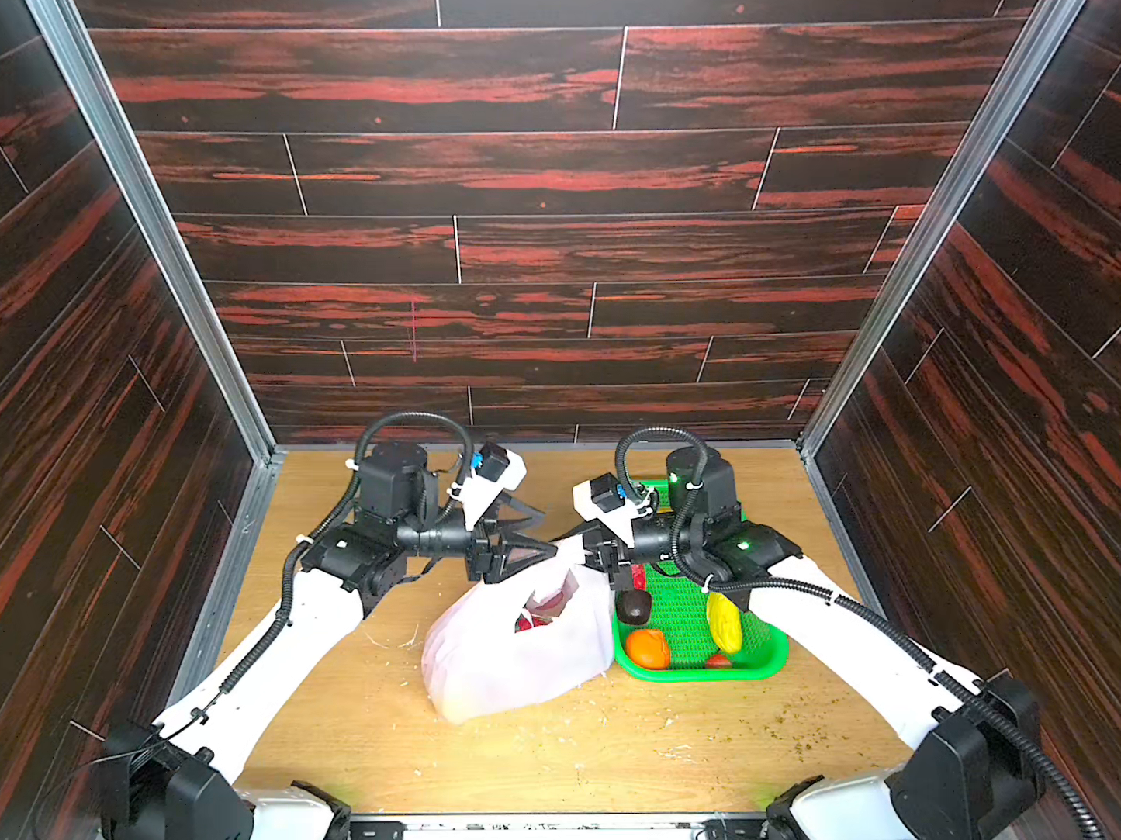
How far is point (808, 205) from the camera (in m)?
0.857
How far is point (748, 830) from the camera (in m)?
0.760
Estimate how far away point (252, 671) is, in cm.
45.3
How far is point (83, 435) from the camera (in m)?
0.743
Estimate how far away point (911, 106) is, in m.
0.761
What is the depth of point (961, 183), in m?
0.816
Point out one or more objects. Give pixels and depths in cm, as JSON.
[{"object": "dark purple fruit", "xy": [633, 607], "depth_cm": 92.5}, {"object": "green plastic basket", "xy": [690, 633], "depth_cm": 94.0}, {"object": "small yellow banana", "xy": [727, 633], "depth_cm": 89.7}, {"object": "orange fake fruit", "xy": [648, 648], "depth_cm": 86.7}]
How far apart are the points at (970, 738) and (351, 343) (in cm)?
100.0
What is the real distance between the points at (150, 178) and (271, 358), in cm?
32.8
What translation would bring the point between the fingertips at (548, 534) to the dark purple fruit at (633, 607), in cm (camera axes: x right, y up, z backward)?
15.5, -13.4, -25.3
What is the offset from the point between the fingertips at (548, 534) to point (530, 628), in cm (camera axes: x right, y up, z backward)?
-2.2, -11.4, -1.1
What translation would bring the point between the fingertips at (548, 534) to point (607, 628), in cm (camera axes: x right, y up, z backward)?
8.2, -12.9, -7.7
